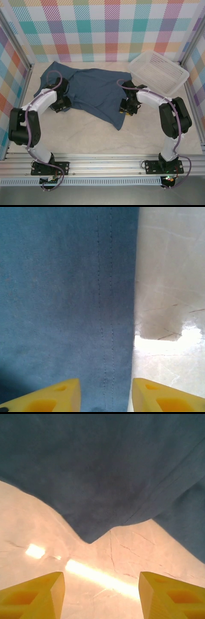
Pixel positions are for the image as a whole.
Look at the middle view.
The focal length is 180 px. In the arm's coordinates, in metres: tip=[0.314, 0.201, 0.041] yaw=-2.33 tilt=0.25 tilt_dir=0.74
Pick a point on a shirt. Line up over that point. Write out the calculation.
Shirt: pixel (40, 300)
Spot straight below the gripper: (115, 355)
Gap right in the image ~ -0.047 m
Gap up in the image ~ 0.035 m
Image right, in the arm's axes = (cos(yaw), sin(yaw)) = (cos(-2.33), sin(-2.33)) = (-0.688, -0.725)
Image up, in the arm's axes = (-sin(yaw), cos(yaw)) = (0.725, -0.688)
Move = gap right * image right + gap up * image up = -0.047 * (-0.688, -0.725) + 0.035 * (0.725, -0.688) = (0.058, 0.010) m
Target = tip + move = (0.314, 0.201) + (0.058, 0.010) = (0.372, 0.211) m
Length of the move = sqrt(0.058**2 + 0.010**2) = 0.059 m
Lined up before the move (within 0.02 m)? 0.059 >= 0.02, so no
